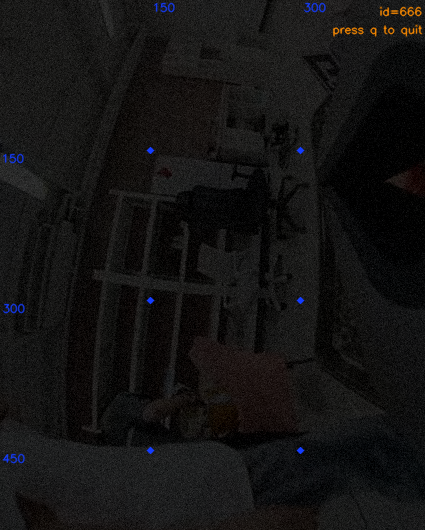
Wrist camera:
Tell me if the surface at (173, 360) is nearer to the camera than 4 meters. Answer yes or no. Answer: Yes.
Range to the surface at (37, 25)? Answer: 0.91 meters.
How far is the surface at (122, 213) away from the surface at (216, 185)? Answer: 1.16 meters.
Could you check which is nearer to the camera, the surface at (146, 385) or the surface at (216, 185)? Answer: The surface at (216, 185).
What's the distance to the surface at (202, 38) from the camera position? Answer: 2.56 meters.
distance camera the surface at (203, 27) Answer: 2.38 meters.
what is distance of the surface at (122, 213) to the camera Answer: 2.44 meters.
